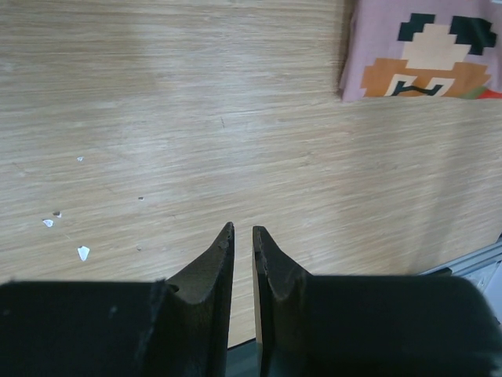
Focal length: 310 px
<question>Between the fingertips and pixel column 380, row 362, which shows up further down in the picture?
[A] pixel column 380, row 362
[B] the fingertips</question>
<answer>[A] pixel column 380, row 362</answer>
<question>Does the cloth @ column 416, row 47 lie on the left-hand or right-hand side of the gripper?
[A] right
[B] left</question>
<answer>[A] right</answer>
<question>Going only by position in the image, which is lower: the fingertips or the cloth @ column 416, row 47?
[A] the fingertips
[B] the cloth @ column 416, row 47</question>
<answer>[A] the fingertips</answer>
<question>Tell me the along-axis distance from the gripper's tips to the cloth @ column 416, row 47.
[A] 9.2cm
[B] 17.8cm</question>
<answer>[B] 17.8cm</answer>
